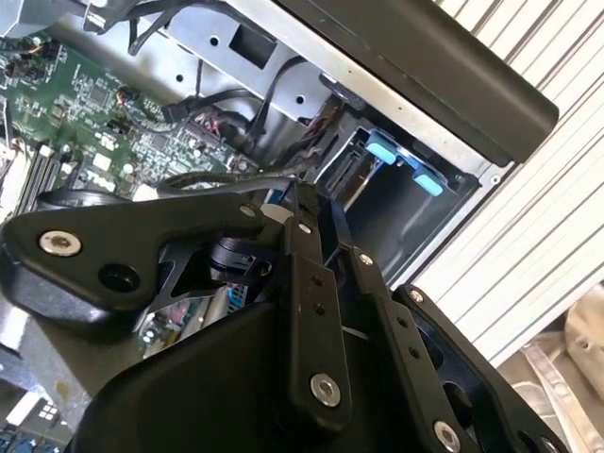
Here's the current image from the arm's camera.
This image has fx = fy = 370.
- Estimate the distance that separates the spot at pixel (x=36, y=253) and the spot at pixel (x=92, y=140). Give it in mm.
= 304
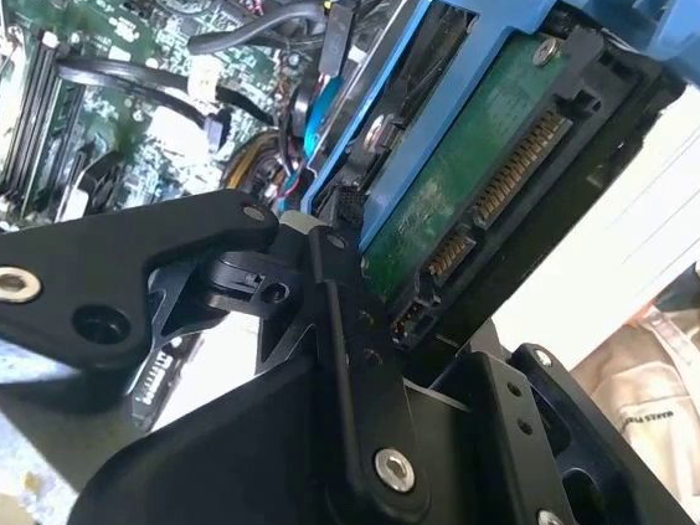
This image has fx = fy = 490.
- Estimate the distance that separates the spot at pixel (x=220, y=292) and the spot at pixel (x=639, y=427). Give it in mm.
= 657
